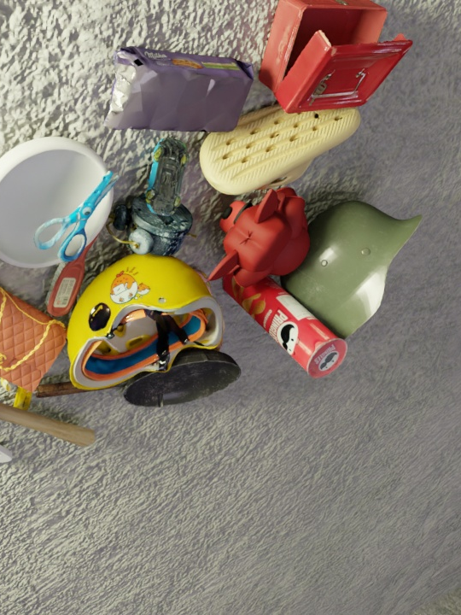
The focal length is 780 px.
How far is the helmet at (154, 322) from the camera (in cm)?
113.7
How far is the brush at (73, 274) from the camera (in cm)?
109.3
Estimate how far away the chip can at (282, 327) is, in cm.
122.4
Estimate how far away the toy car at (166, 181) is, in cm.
105.7
